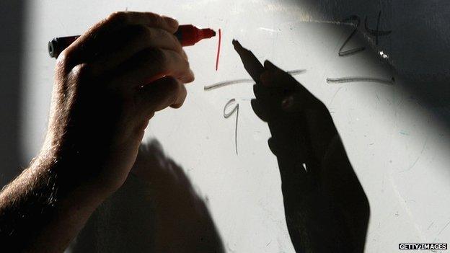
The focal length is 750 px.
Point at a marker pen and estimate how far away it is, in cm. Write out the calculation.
Location: (181, 34)
Endpoints: (48, 46), (214, 32)
Size in the image = sqrt((214 - 48)^2 + (46 - 32)^2) = 167 px
Physical size ≈ 13.0 cm
Distance = focal length * physical size / size in the image = 750 * 13.0 / 167 = 58.4 cm
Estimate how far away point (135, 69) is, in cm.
54.2
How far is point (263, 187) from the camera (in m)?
0.575
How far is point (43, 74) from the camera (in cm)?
71.4
